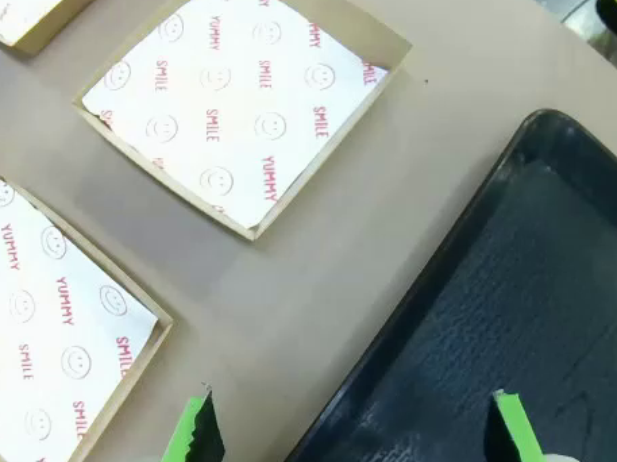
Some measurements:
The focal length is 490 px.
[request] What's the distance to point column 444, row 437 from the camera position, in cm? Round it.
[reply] ~23cm.
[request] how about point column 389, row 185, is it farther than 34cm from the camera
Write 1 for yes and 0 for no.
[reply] 0
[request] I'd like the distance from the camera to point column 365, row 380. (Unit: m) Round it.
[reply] ~0.23m.
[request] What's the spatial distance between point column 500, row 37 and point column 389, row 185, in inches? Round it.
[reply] ~6in.
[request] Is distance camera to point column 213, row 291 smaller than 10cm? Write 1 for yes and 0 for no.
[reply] 0
